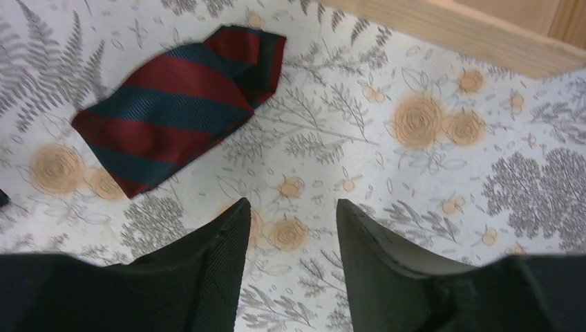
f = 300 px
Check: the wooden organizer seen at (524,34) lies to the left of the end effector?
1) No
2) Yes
1)
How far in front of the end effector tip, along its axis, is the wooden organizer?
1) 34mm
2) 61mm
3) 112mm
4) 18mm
3)
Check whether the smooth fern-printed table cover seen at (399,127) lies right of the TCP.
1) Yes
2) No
1)
